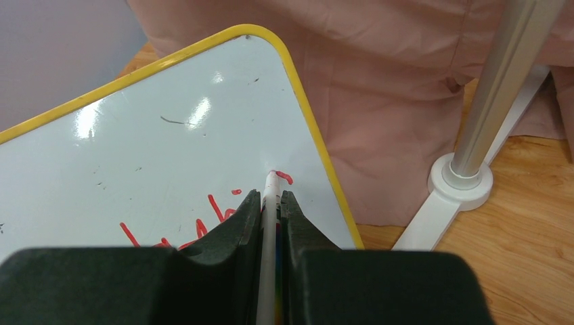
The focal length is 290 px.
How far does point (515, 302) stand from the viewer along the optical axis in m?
0.257

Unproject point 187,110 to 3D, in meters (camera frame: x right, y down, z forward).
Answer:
(-0.058, -0.030, 0.173)

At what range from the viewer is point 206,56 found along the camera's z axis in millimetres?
164

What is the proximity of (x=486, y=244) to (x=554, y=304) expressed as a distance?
0.208 ft

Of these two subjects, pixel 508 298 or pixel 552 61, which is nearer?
pixel 552 61

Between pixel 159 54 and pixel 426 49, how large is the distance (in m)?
0.220

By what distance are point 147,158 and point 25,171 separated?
7.4 centimetres

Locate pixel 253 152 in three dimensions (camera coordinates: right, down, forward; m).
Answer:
(-0.020, -0.005, 0.186)

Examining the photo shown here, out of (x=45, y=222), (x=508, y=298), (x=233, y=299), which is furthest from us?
(x=508, y=298)

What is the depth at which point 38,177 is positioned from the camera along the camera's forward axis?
0.179 meters

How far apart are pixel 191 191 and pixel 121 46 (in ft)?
2.195

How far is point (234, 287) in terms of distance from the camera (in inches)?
2.61

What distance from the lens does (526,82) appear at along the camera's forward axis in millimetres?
333

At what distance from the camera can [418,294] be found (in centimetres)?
3.1

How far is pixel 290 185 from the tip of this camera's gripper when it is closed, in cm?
4.7

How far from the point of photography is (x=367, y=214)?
0.328 m

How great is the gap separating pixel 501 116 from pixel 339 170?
6.86 inches

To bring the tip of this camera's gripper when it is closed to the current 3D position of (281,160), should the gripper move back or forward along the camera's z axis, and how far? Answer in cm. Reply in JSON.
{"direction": "forward", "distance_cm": 4.0}

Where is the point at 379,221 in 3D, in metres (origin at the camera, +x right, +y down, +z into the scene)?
(0.106, 0.067, 0.323)

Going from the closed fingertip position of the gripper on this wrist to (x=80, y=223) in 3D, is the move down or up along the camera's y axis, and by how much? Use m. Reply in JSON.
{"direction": "down", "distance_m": 0.022}

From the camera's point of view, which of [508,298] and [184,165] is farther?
[508,298]

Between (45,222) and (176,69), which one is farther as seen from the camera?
(45,222)

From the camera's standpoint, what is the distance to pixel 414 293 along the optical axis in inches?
1.24

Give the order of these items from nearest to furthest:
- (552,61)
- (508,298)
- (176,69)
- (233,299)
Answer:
(233,299), (176,69), (552,61), (508,298)

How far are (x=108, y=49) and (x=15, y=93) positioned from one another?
0.205 m

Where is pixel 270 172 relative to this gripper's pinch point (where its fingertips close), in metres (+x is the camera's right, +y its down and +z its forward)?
(-0.003, -0.012, 0.039)

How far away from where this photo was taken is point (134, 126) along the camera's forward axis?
174 millimetres
